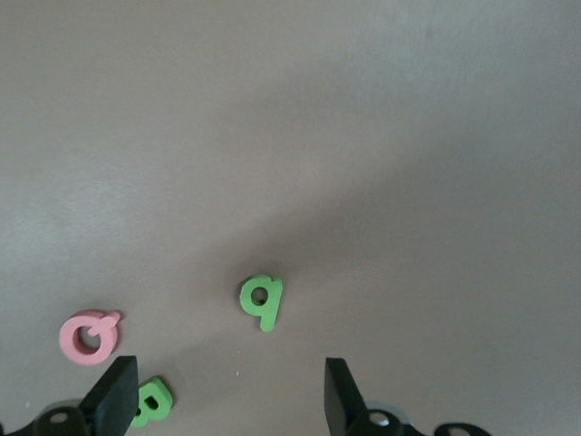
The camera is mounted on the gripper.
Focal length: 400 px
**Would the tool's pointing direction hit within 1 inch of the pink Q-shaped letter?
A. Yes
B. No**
B

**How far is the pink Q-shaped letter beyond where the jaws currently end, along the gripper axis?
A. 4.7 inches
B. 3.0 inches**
B

